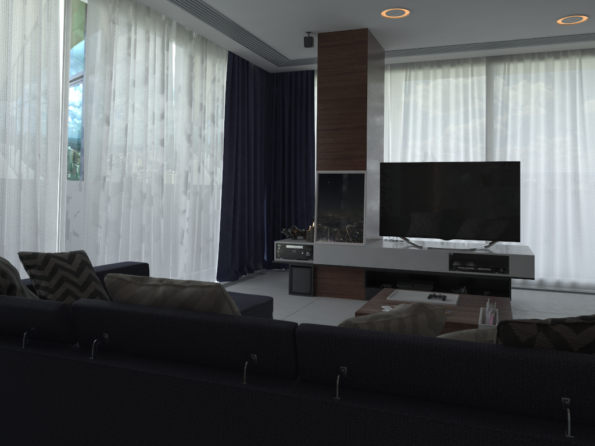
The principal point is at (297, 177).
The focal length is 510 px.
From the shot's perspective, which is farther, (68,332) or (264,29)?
(264,29)

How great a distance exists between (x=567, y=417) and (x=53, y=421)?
152 centimetres

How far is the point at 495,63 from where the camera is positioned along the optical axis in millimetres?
5807

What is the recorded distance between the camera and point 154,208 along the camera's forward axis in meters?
4.56

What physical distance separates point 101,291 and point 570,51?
5.23m

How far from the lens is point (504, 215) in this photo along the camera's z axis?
449 cm

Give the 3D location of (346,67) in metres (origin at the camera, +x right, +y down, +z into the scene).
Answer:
(0.46, -1.05, 4.90)

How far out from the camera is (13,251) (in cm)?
327

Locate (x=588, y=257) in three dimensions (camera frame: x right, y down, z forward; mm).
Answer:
(3072, 849, 5422)

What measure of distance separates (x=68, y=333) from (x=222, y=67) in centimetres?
423

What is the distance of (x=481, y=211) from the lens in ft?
15.0

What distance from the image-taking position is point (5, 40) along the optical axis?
317cm

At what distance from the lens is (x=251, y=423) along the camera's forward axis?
4.67 feet

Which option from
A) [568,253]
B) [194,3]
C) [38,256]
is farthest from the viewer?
[568,253]

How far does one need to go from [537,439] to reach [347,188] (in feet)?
12.2

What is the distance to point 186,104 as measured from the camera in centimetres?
495

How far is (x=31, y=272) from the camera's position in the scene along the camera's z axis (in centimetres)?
260

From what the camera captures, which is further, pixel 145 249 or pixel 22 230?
pixel 145 249

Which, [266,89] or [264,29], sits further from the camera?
[266,89]

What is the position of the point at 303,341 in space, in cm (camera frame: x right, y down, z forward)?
(2, 47, 145)

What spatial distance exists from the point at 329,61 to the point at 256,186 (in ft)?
6.72

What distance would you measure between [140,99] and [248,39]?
1445 millimetres

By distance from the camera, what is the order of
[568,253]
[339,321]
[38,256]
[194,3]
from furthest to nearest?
1. [568,253]
2. [194,3]
3. [339,321]
4. [38,256]
